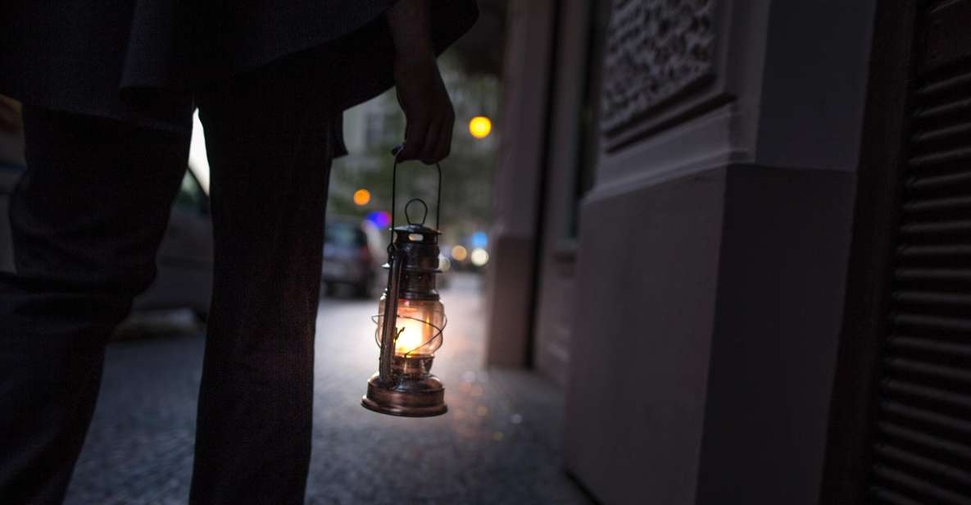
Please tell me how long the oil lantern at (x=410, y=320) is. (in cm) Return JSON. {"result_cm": 32.6}
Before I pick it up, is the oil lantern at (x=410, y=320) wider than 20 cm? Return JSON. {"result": false}
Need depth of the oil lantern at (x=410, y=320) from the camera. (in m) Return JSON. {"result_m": 1.281}
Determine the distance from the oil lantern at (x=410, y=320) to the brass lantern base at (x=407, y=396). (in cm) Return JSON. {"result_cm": 12.7}
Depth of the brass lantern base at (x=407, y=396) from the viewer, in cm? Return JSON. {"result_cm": 118.8}
